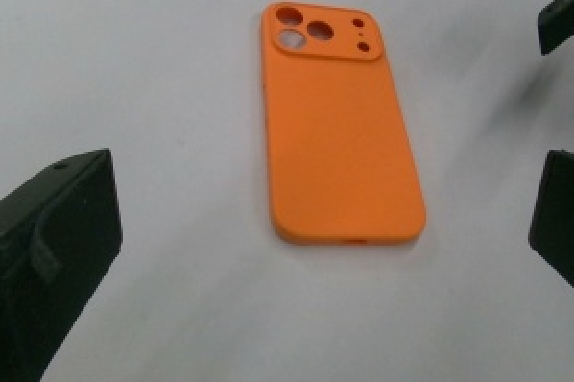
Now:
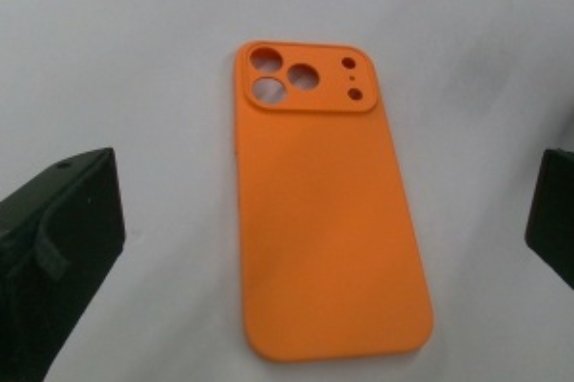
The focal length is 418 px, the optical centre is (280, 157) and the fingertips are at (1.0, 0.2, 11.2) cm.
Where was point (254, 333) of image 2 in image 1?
[280, 210]
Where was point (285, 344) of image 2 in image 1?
[305, 223]
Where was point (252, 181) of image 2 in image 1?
[279, 106]
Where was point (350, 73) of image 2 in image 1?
[359, 31]
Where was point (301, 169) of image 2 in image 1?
[319, 99]
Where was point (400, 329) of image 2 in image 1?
[399, 220]
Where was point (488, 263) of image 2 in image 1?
[470, 181]
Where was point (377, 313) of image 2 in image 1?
[380, 208]
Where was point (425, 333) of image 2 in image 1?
[419, 225]
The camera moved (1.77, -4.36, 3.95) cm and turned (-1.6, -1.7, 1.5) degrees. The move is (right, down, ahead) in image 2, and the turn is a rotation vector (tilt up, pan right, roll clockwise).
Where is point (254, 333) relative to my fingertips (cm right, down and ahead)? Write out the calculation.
Match in image 1: (280, 210)
Lens distortion: small
With the camera's turn undone = (280, 210) rotated by (1.6, 1.7, -1.5) degrees = (294, 198)
Disparity in y = 198 - 333 = -135 px
Pixels from centre = 198 - 157 = 41 px
Depth = (focal length * move down - pixels from centre * move ahead) / disparity = (418 * (-4.36) - 41 * 3.95) / (-135) = (-1822.48 - 161.95) / (-135) = -1984.43 / (-135) = 14.7 cm
Right of the camera = (x - centre x) * depth / focal length = (254 - 280) * 14.7 / 418 = -0.9 cm
Down from the camera = (y - centre y) * depth / focal length = (333 - 157) * 14.7 / 418 = 6.2 cm
From the fingertips = (right, down, depth) - fingertips = (-0.9, 6.2, 14.7) - (1.0, 0.2, 11.2) = (-1.9, 6.0, 3.5) cm
Between the fingers? no
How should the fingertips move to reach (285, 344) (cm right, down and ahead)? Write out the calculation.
Match in image 1: (305, 223)
Lens distortion: small
With the camera's turn undone = (305, 223) rotated by (1.6, 1.7, -1.5) degrees = (319, 210)
Disparity in y = 210 - 344 = -134 px
Pixels from centre = 210 - 157 = 53 px
Depth = (focal length * move down - pixels from centre * move ahead) / disparity = (418 * (-4.36) - 53 * 3.95) / (-134) = (-1822.48 - 209.35) / (-134) = -2031.83 / (-134) = 15.2 cm
Right of the camera = (x - centre x) * depth / focal length = (285 - 280) * 15.2 / 418 = 0.2 cm
Down from the camera = (y - centre y) * depth / focal length = (344 - 157) * 15.2 / 418 = 6.8 cm
From the fingertips = (right, down, depth) - fingertips = (0.2, 6.8, 15.2) - (1.0, 0.2, 11.2) = (-0.8, 6.6, 4.0) cm
Between the fingers? no
